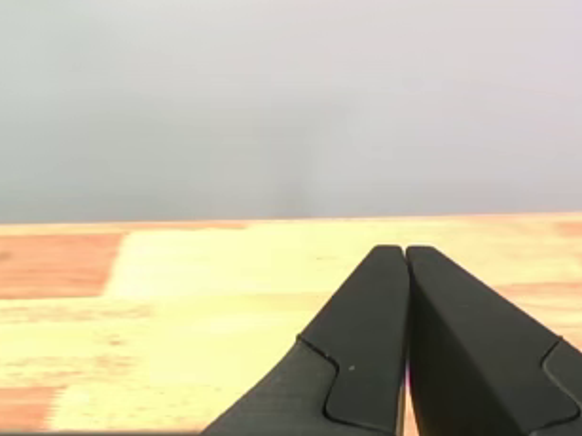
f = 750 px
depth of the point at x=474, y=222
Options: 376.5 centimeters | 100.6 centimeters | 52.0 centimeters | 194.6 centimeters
52.0 centimeters
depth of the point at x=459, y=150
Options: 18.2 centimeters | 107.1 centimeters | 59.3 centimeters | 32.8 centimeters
107.1 centimeters
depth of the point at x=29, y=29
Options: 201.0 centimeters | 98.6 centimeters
98.6 centimeters
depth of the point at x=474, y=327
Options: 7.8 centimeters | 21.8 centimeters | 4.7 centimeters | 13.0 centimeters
7.8 centimeters
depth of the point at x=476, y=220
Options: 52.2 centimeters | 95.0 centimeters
52.2 centimeters
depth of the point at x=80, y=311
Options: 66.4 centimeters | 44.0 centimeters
44.0 centimeters
